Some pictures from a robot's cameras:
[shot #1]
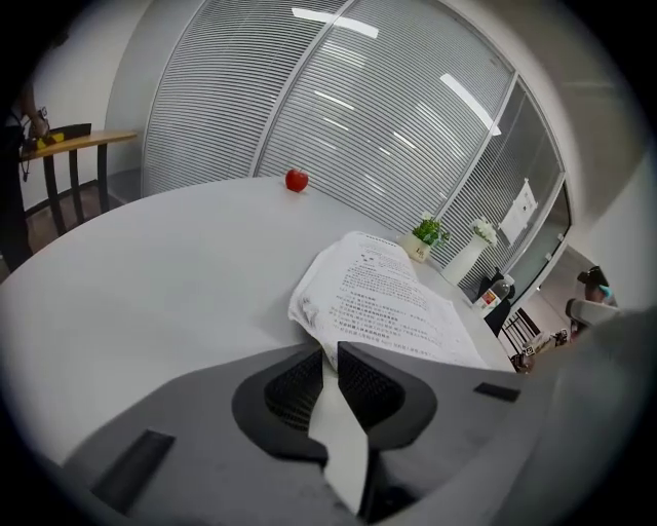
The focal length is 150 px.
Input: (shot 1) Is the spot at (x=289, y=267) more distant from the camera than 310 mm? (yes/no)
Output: No
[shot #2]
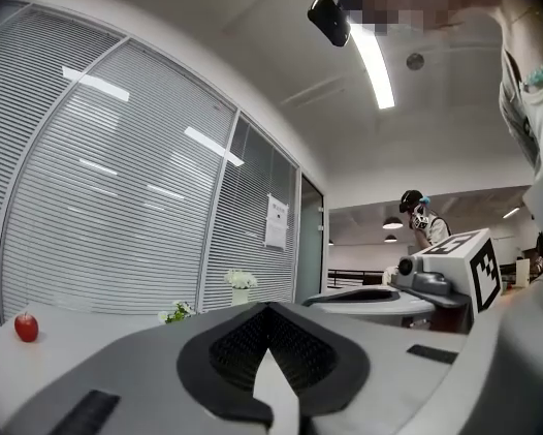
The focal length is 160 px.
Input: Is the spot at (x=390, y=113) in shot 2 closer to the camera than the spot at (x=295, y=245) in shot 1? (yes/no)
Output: No
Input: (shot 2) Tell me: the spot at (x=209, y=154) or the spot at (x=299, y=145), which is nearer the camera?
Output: spot at (x=209, y=154)
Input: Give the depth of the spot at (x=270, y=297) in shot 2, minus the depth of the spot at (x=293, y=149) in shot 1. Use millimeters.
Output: 655
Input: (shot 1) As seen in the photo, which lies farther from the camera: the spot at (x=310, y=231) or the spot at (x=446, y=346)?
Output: spot at (x=310, y=231)
